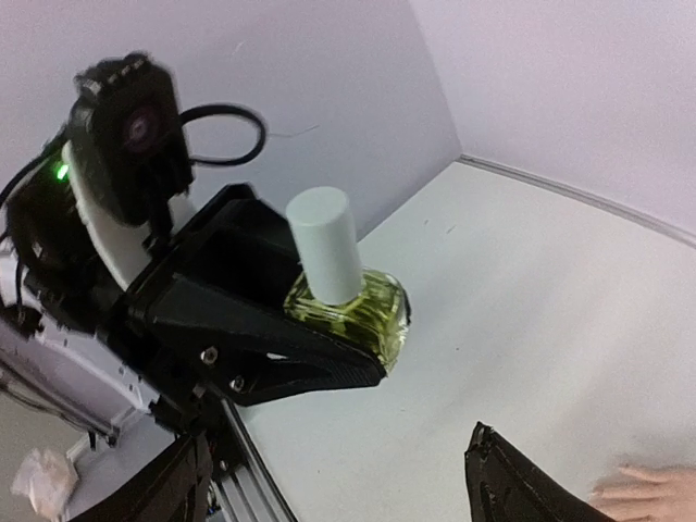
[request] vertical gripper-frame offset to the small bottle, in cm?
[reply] Up by 2.5 cm
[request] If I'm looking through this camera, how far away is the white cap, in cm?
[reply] 9.1 cm
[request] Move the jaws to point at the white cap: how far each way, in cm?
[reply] Left by 0.7 cm and up by 5.7 cm
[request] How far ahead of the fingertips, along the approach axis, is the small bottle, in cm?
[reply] 3.5 cm
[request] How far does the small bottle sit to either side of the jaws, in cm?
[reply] Right by 0.4 cm
